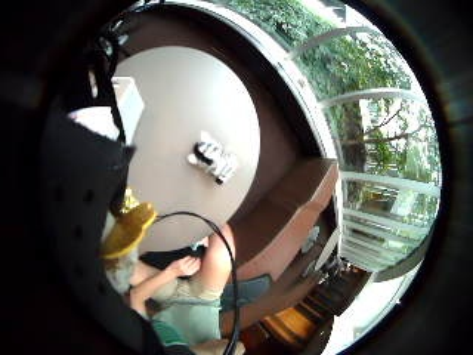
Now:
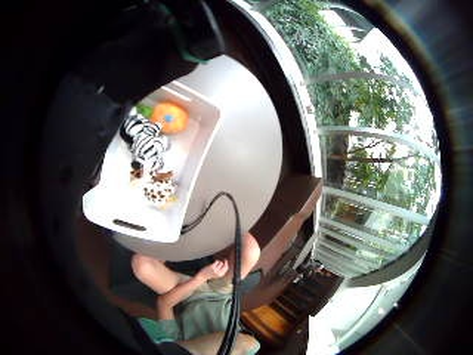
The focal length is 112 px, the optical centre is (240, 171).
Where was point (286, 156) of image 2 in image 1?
[288, 140]
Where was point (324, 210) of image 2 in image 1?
[348, 201]
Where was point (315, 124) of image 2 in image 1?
[315, 100]
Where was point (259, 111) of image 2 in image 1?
[213, 80]
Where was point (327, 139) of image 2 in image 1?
[333, 113]
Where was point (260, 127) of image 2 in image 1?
[218, 95]
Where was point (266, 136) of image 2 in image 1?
[228, 103]
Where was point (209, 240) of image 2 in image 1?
[170, 229]
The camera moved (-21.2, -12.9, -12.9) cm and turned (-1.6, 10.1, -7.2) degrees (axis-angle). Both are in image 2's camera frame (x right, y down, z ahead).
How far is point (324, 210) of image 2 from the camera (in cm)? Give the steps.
Same point in image 1: (348, 201)
Lens distortion: too large to triangulate
Depth by eye ≈ 188.3 cm
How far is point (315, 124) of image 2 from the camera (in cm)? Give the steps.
Same point in image 1: (315, 100)
Lens distortion: too large to triangulate
Depth by eye ≈ 119.2 cm
